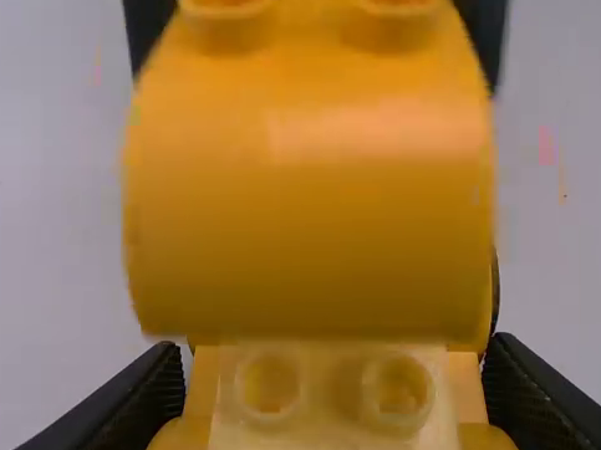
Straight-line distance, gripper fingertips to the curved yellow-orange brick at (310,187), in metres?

0.064m.

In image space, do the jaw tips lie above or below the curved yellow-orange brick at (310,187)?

Below.

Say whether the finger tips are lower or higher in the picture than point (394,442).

Higher.

